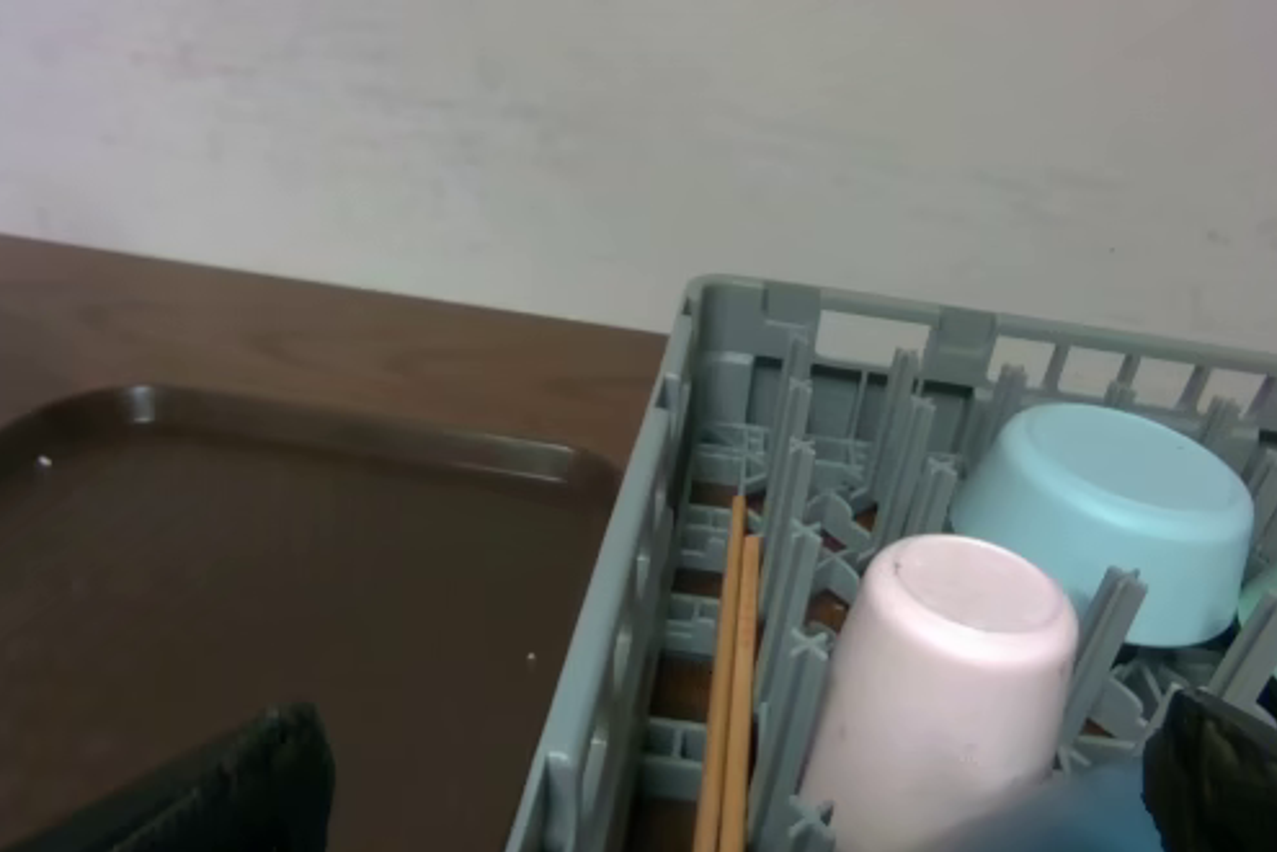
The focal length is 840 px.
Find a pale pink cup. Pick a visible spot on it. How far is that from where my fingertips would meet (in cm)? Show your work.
Where the fingertips would meet: pixel (723, 768), depth ≈ 9.5 cm
Pale pink cup: pixel (935, 734), depth ≈ 21.0 cm
Ahead = object depth − fingertip depth = 21.0 − 9.5 = 11.5 cm
Right of the fingertips ≈ 5.3 cm
Down from the fingertips ≈ 3.4 cm
Total distance = √(ahead² + right² + down²) = √(11.5² + 5.3² + 3.4²) = 13.1 cm
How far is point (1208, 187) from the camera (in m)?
0.544
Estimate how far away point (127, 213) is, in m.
0.616
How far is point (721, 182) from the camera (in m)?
0.568
